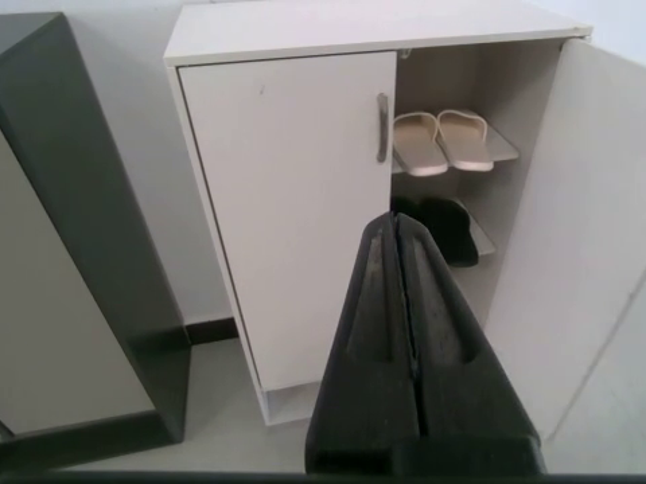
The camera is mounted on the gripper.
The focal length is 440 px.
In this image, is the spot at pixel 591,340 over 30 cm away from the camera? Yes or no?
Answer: Yes.
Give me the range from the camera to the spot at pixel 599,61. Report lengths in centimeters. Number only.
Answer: 53.9
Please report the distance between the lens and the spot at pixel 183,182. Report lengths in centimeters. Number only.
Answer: 91.5
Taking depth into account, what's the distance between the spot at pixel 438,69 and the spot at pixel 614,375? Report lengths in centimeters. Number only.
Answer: 85.6
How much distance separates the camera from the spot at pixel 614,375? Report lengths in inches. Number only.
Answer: 41.2
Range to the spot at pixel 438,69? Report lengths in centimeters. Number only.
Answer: 85.0
